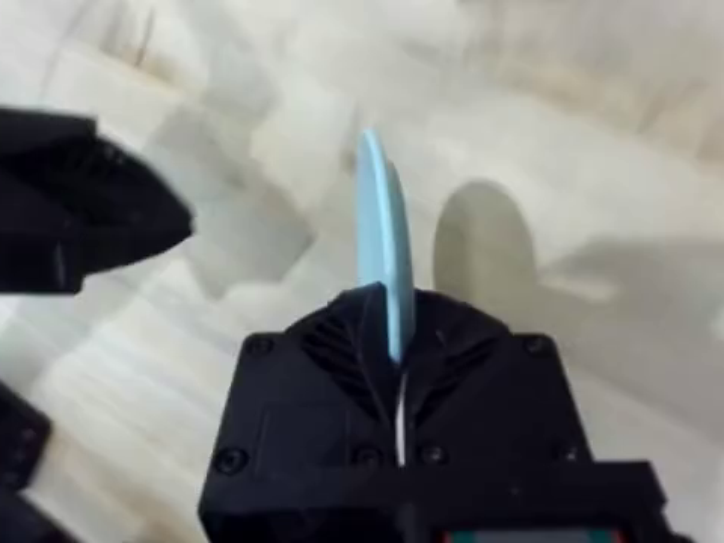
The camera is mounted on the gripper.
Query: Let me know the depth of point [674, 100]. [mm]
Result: 310 millimetres
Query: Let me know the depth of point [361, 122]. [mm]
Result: 377 millimetres
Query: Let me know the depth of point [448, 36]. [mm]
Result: 354 millimetres
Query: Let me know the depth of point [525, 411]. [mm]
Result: 124 millimetres
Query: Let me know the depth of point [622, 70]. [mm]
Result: 319 millimetres
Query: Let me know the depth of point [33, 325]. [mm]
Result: 480 millimetres
